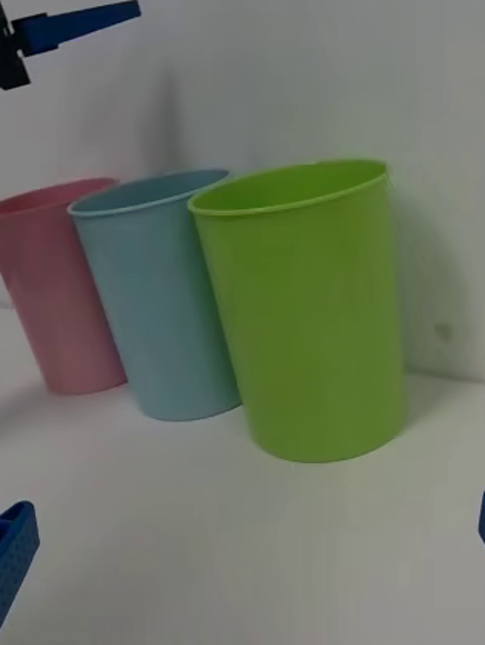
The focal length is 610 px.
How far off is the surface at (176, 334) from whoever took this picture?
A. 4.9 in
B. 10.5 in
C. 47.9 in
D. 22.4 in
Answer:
D. 22.4 in
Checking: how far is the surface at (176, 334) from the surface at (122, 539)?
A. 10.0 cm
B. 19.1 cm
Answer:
B. 19.1 cm
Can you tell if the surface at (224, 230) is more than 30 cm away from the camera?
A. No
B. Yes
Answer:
B. Yes
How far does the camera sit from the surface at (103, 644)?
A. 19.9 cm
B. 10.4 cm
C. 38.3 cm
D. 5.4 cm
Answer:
C. 38.3 cm
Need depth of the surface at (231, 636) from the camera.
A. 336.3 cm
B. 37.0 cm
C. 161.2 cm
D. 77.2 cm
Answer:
B. 37.0 cm
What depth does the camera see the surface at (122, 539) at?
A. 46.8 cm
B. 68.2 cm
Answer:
A. 46.8 cm
